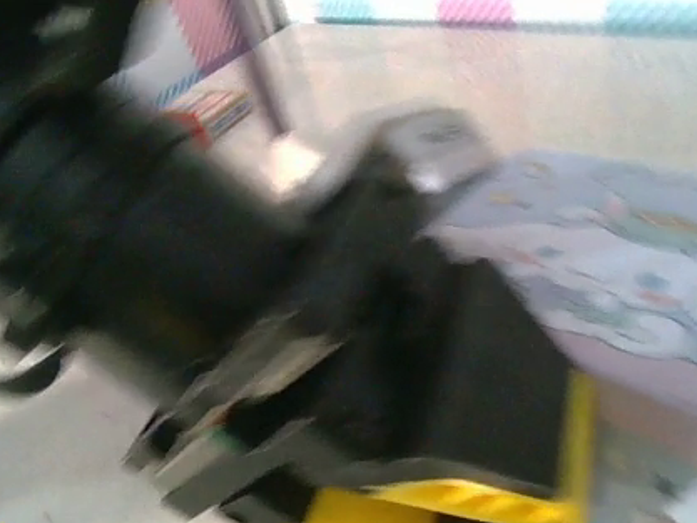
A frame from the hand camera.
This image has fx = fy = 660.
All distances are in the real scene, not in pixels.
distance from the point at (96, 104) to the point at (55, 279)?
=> 3.6 centimetres
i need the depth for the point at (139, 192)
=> 13.0 centimetres
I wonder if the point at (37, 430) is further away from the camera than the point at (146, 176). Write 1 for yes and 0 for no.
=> 1
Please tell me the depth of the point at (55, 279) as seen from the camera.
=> 12.6 centimetres
